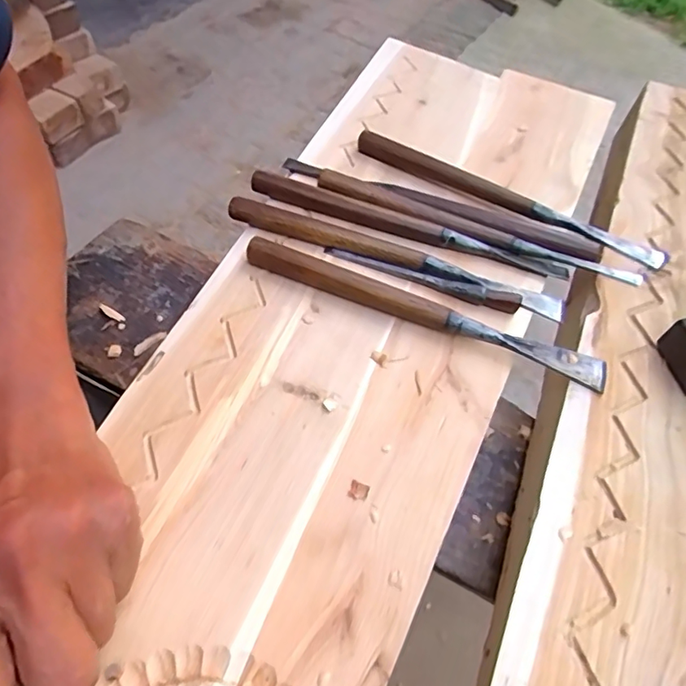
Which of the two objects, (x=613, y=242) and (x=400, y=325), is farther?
(x=613, y=242)

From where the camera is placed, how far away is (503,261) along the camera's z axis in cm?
40.2

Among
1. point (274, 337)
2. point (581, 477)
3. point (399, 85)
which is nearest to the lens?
point (581, 477)

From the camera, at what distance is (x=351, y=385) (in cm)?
32.5

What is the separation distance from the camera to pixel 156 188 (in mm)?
1290

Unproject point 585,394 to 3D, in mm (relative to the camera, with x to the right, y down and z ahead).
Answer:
(153, 33, 331)

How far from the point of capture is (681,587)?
0.267 meters

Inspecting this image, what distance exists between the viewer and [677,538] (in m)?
0.280

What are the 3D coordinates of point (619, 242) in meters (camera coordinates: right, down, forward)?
(0.216, -0.078, 0.411)

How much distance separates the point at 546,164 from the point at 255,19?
5.824 ft

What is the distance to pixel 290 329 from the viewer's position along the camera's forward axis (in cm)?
34.6

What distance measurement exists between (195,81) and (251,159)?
39.4cm

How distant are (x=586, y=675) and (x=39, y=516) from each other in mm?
250

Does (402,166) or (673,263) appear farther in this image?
(402,166)

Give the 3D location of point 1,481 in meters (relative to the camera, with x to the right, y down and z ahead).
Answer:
(-0.140, 0.057, 0.209)

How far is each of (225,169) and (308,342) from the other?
1.146m

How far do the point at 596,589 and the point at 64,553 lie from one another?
249 millimetres

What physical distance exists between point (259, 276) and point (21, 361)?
0.528 ft

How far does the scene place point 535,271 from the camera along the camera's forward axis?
39.9 cm

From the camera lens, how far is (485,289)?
14.71 inches

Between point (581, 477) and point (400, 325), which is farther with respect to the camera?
point (400, 325)

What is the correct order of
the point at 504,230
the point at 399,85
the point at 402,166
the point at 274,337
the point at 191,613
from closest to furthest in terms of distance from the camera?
1. the point at 191,613
2. the point at 274,337
3. the point at 504,230
4. the point at 402,166
5. the point at 399,85

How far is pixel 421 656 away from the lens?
0.767 metres
